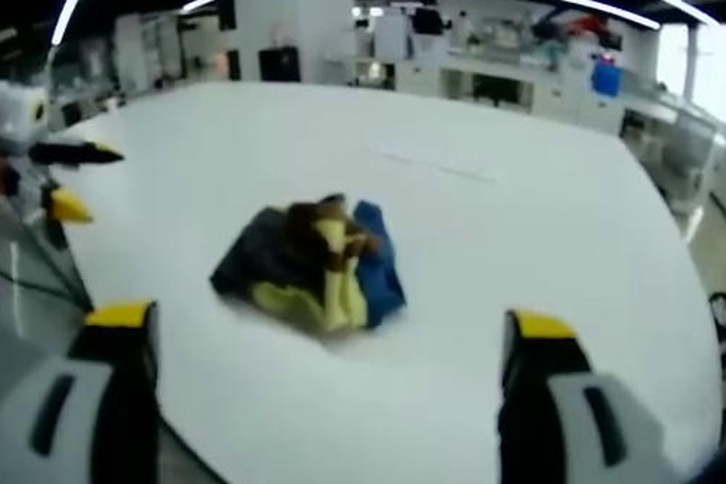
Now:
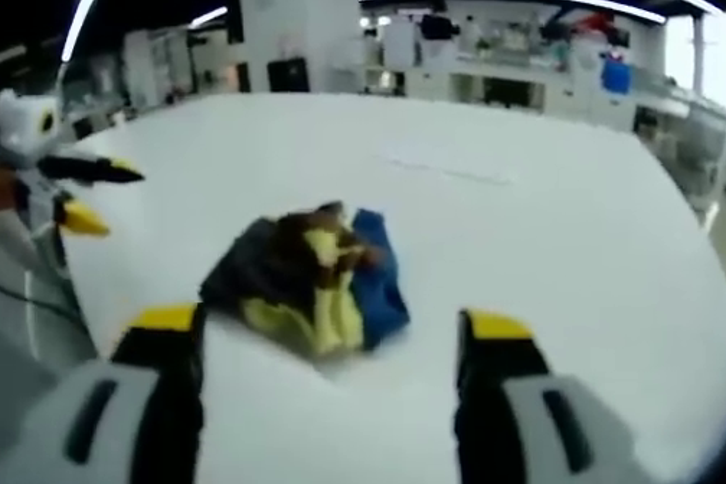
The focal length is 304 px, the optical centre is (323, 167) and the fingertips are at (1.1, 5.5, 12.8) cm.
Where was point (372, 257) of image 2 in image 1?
[373, 244]
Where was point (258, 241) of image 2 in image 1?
[268, 229]
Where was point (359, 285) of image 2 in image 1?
[363, 270]
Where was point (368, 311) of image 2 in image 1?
[370, 294]
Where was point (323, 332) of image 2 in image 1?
[332, 311]
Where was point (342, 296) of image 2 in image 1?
[348, 279]
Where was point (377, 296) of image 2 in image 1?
[378, 280]
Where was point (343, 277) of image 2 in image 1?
[349, 262]
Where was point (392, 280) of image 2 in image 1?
[390, 266]
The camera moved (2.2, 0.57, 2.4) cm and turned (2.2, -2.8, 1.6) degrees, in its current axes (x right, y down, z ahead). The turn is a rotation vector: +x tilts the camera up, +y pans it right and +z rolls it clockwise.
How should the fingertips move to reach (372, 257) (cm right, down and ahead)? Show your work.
Match in image 1: (373, 244)
Lens distortion: small
With the camera's turn undone = (373, 244) rotated by (-2.2, 2.8, -1.6) degrees = (391, 256)
Parallax in x = 391 - 372 = 19 px
Pixels from centre = 391 - 323 = 68 px
Depth = (focal length · move right - pixels from centre · move ahead) / parallax = (304 · 2.2 - 68 · 2.4) / 19 = (668.8 - 163.2) / 19 = 505.6 / 19 = 26.6 cm
Right of the camera ≈ 4.4 cm
Down from the camera ≈ 8.1 cm
From the fingertips = (right, down, depth) - fingertips = (4.4, 8.1, 26.6) - (1.1, 5.5, 12.8) = (3.3, 2.6, 13.8) cm
Between the fingers? no
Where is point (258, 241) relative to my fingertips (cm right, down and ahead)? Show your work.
Match in image 1: (268, 229)
Lens distortion: small
With the camera's turn undone = (268, 229) rotated by (-2.2, 2.8, -1.6) degrees = (285, 242)
Parallax in x = 285 - 258 = 27 px
Pixels from centre = 285 - 323 = -38 px
Depth = (focal length · move right - pixels from centre · move ahead) / parallax = (304 · 2.2 - (-38) · 2.4) / 27 = (668.8 - (-91.2)) / 27 = 760 / 27 = 28.1 cm
Right of the camera ≈ -6.3 cm
Down from the camera ≈ 7.1 cm
From the fingertips = (right, down, depth) - fingertips = (-6.3, 7.1, 28.1) - (1.1, 5.5, 12.8) = (-7.4, 1.6, 15.3) cm
Between the fingers? no
